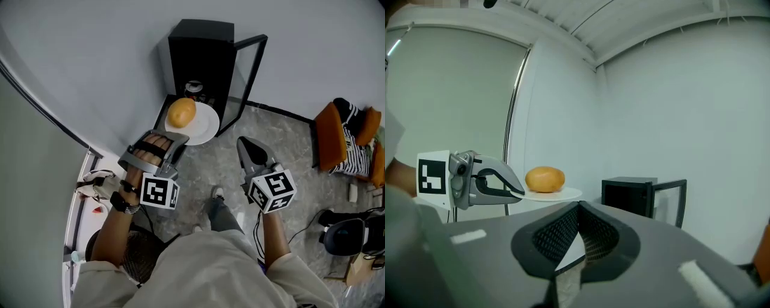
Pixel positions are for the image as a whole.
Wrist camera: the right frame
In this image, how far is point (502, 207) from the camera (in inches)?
24.07

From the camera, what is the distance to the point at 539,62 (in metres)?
0.829

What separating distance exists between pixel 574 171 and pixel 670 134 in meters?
0.988

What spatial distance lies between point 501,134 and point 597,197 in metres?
1.129

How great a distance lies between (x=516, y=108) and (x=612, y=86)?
1264 mm

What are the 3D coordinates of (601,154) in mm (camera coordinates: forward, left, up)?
(1280, -293, 0)

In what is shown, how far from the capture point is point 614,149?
1.226 meters

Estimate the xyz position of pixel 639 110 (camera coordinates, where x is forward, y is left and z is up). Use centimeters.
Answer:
(103.2, -68.9, 49.6)

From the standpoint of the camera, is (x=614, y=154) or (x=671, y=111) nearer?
(x=671, y=111)

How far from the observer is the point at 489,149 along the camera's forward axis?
0.599 meters

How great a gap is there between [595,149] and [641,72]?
114.4 centimetres

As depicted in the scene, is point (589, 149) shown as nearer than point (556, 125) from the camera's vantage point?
No

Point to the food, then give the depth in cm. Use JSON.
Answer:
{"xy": [544, 179], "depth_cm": 21.2}

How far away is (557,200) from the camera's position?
16.6 centimetres

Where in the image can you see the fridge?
(633, 194)

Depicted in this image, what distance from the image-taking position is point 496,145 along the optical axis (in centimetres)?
63.5

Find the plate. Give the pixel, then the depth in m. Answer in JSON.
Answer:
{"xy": [556, 195], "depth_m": 0.193}

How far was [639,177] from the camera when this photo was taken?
99.6cm

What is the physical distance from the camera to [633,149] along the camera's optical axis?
106.4 cm

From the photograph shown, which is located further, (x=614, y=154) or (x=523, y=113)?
(x=614, y=154)
